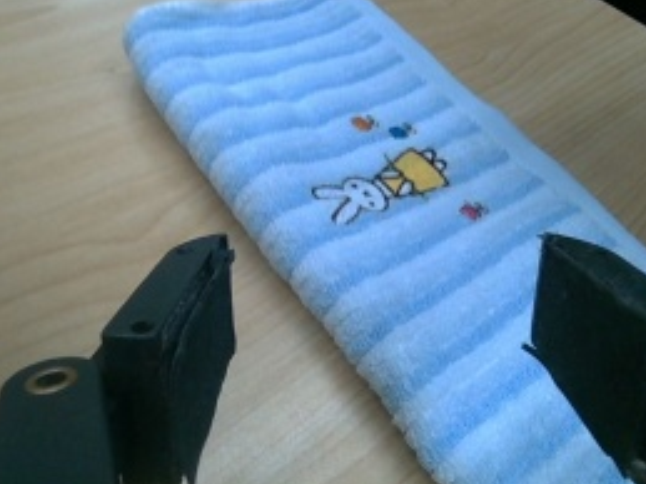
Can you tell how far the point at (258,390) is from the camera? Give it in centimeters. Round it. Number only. 17
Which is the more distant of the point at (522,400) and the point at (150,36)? point at (150,36)
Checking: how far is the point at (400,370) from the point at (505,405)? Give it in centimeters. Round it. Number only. 3
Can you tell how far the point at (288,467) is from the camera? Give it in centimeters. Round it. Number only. 16
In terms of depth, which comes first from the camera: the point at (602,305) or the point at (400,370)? point at (602,305)
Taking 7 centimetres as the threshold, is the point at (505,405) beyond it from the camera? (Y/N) Y
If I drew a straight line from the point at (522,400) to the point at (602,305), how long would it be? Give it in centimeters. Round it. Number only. 10
